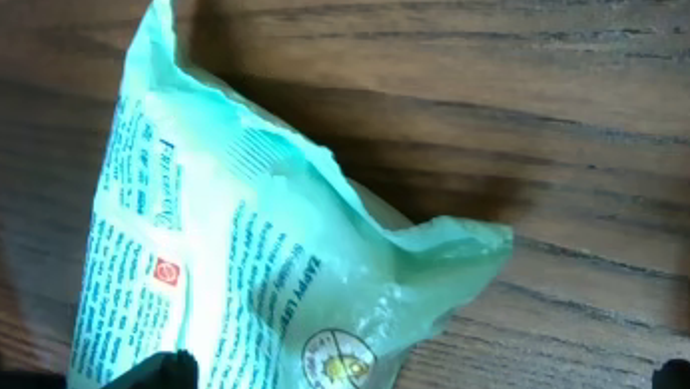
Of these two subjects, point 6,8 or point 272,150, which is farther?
point 6,8

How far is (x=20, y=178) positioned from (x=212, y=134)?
0.093 meters

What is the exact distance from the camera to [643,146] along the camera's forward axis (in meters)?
0.096

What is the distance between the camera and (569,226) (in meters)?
0.107

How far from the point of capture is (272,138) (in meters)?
0.111

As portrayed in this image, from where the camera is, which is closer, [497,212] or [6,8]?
[497,212]

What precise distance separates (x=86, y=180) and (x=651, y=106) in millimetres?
133

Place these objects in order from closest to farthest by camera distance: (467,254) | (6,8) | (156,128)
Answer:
(467,254) → (156,128) → (6,8)

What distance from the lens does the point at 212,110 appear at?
115mm

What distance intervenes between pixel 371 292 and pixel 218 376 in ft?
0.141

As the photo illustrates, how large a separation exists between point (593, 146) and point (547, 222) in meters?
0.016

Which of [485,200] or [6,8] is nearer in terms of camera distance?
[485,200]

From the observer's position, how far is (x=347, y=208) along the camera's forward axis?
10.3cm

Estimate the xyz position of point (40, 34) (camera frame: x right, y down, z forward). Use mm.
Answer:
(-72, -38, 161)

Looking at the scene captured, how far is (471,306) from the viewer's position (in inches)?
4.78

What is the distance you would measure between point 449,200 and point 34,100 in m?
0.112

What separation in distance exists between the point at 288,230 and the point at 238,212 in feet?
0.036

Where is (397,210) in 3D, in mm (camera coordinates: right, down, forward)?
(10, 3, 123)

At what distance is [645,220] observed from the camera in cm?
10.0

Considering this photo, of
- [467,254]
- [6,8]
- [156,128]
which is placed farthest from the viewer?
[6,8]

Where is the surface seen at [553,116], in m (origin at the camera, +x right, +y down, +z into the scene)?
(0.034, -0.013, 0.103)

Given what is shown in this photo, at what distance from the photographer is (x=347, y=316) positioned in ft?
0.342

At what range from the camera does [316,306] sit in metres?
0.108
